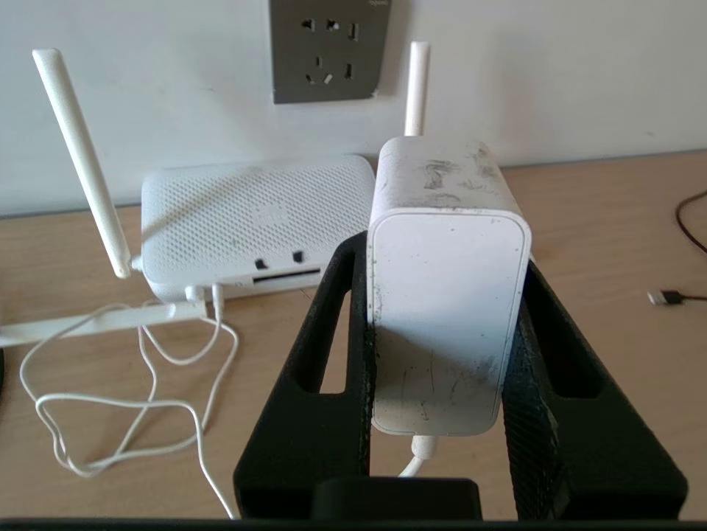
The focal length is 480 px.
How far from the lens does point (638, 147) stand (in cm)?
56.1

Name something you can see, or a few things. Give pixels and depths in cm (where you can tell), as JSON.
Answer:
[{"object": "router", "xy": [255, 214], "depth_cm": 42.3}, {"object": "adapter", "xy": [444, 296]}, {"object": "grey wall socket", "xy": [330, 49], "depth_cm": 37.1}]

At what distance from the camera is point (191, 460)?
33.4 cm

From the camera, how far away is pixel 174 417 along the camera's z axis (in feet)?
1.152

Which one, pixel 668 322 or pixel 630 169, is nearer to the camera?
pixel 668 322

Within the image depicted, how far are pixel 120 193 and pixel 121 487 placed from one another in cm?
25.2

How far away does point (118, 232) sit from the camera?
0.386 metres

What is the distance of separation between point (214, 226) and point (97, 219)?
8.5 centimetres

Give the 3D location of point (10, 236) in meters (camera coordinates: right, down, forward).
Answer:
(-0.296, -0.025, 0.438)

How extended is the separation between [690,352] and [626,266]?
100mm

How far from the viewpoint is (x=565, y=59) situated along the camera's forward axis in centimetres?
43.6

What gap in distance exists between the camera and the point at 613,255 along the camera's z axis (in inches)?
18.79

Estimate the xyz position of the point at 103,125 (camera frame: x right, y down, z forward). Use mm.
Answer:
(-195, -109, 392)

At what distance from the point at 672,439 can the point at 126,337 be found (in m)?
0.443

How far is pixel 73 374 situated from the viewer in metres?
0.366

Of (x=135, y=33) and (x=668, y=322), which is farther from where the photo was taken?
(x=668, y=322)

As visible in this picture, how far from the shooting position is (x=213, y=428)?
349 mm
